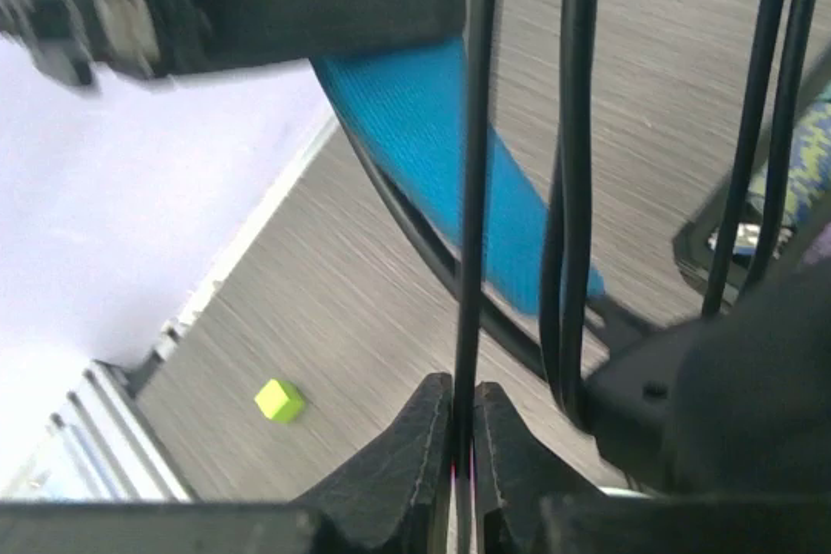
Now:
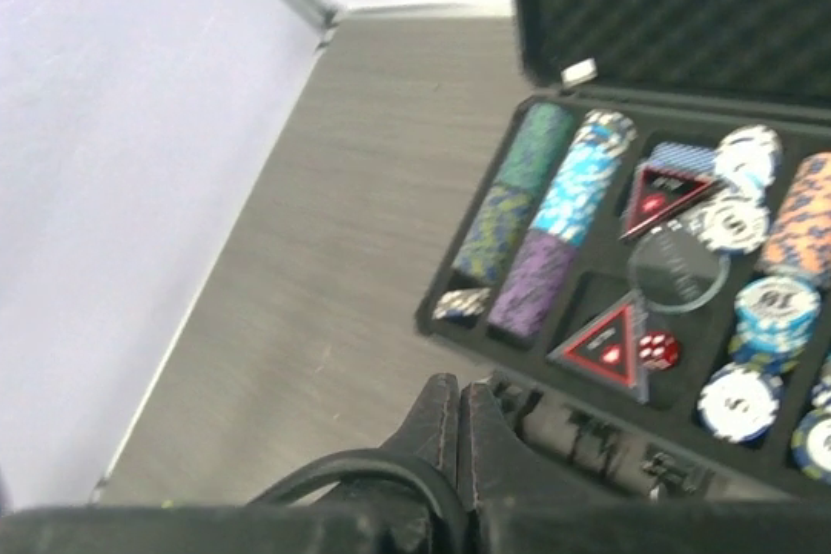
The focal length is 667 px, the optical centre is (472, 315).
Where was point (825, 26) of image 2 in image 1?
out of view
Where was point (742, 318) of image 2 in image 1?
out of view
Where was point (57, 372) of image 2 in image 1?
[143, 197]
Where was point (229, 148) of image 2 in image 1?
out of view
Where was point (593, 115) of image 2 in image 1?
out of view
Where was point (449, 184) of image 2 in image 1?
[699, 82]
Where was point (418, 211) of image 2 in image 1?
[650, 105]
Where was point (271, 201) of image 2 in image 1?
hidden
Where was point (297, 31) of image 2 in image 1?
out of view
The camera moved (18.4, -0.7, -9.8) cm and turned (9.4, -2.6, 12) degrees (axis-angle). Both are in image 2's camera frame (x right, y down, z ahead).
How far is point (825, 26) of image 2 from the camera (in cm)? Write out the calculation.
Match in image 1: out of view, so can't triangulate
Estimated depth ≈ 37.4 cm
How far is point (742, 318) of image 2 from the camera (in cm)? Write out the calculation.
Match in image 1: out of view, so can't triangulate
Estimated depth ≈ 37.8 cm
